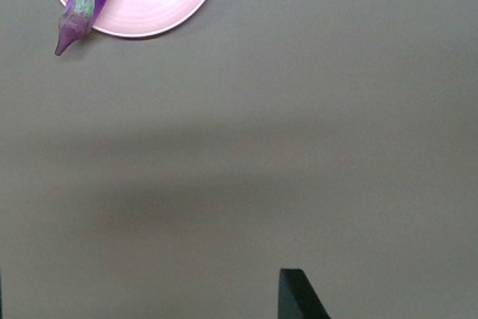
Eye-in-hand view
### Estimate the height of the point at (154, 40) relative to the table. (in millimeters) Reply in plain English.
It's 0 mm up.

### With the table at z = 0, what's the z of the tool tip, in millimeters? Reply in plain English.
The drop is 396 mm.

